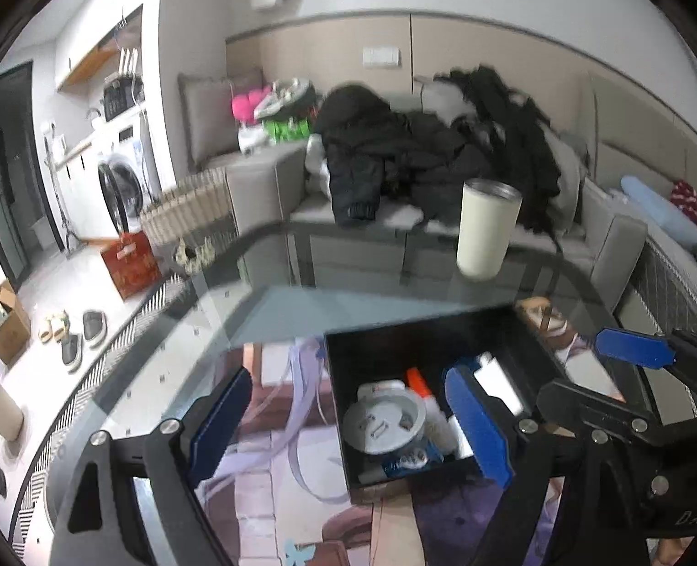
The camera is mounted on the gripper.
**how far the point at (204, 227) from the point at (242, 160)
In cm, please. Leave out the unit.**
32.8

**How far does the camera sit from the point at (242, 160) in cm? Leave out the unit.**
78.6

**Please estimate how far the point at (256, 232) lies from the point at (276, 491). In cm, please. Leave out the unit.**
48.4

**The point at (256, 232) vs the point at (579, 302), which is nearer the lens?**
point at (579, 302)

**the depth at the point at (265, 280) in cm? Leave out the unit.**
40.8

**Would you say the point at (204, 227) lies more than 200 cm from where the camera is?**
No.

